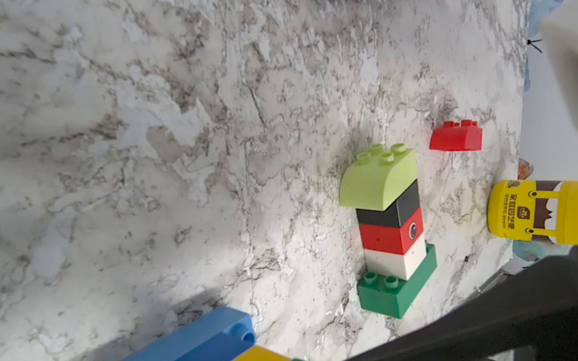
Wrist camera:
1. From where the camera stands, is pixel (420, 144) or pixel (119, 161) closer? Tell me briefly.
Pixel (119, 161).
2. Estimate the distance from the camera to pixel (502, 93). A rough figure will do. Tell me briefly.
It's 54 cm away.
3. Looking at this photo, is pixel (243, 96) or pixel (499, 156) farther from where the picture was taken? Tell me briefly.
Pixel (499, 156), it's more distant.
